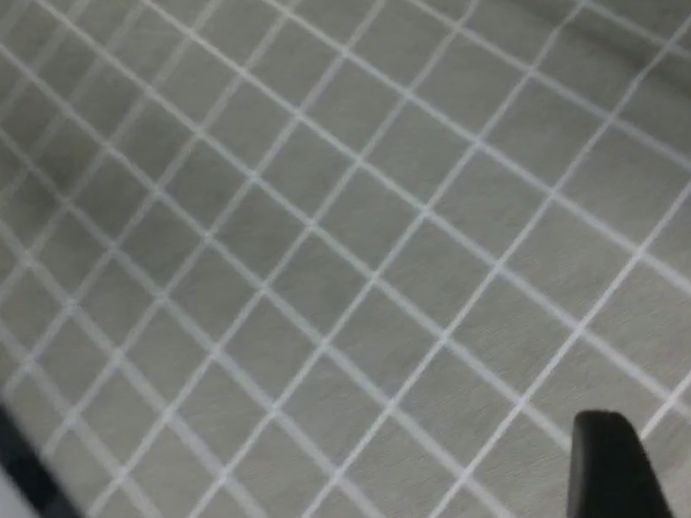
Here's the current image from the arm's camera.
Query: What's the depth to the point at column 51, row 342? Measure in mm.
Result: 463 mm
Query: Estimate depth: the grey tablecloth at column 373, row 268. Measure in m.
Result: 0.377 m
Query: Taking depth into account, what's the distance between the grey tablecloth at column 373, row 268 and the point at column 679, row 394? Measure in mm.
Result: 151 mm
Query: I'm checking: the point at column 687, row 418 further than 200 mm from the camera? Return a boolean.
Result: true
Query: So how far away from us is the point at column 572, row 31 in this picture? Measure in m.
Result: 0.358 m
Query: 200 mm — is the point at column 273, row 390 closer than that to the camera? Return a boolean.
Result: false
